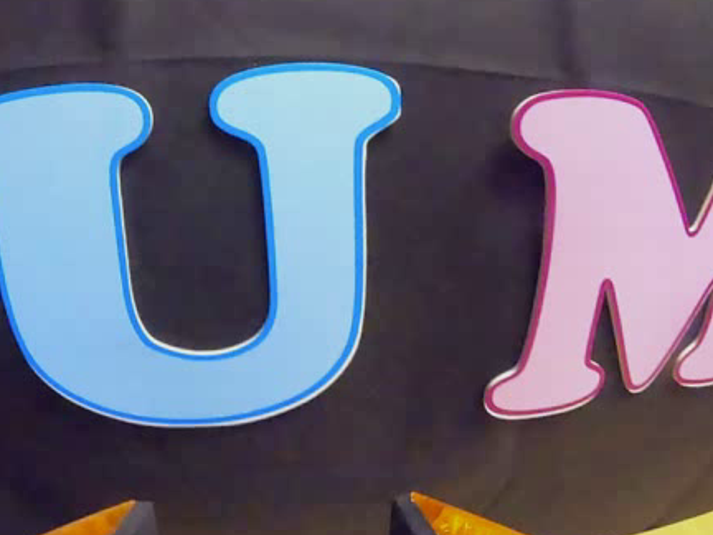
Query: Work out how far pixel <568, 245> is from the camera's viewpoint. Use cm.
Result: Roughly 40.2 centimeters from the viewpoint.
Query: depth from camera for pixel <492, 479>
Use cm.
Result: Its depth is about 47.3 centimeters.
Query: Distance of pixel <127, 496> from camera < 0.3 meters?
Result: no
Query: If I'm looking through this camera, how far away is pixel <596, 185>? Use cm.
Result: I'd estimate 39.1 centimeters.
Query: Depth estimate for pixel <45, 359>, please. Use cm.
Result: About 37.5 centimeters from the camera.
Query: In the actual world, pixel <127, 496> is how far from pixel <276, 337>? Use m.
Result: roughly 0.258 meters
